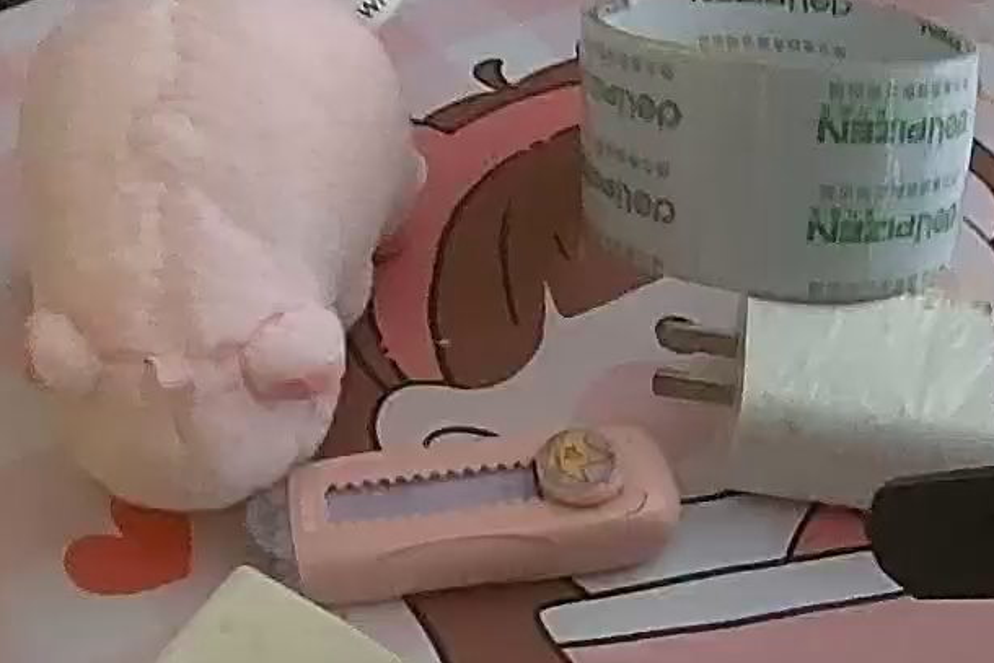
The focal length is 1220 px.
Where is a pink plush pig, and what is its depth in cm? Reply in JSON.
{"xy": [206, 223], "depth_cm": 18.6}
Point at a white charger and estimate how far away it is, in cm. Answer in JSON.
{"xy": [857, 395], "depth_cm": 19.8}
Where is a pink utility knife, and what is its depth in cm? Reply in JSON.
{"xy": [483, 509], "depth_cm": 20.4}
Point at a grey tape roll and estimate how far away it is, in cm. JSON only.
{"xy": [776, 142], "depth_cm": 19.6}
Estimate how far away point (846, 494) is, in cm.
20.8
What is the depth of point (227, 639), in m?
0.177
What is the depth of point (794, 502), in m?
0.216
